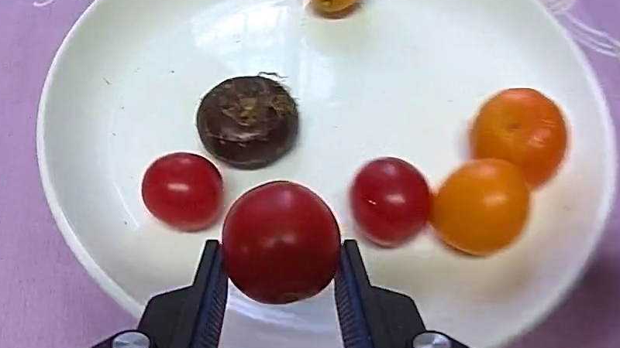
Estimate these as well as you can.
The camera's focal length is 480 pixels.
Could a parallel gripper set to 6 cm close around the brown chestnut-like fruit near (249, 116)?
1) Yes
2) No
1
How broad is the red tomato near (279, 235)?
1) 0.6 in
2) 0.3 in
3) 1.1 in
3
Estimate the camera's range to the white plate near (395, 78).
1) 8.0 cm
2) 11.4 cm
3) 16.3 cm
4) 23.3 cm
4
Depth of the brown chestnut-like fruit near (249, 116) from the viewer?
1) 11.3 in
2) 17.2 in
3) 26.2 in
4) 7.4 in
4
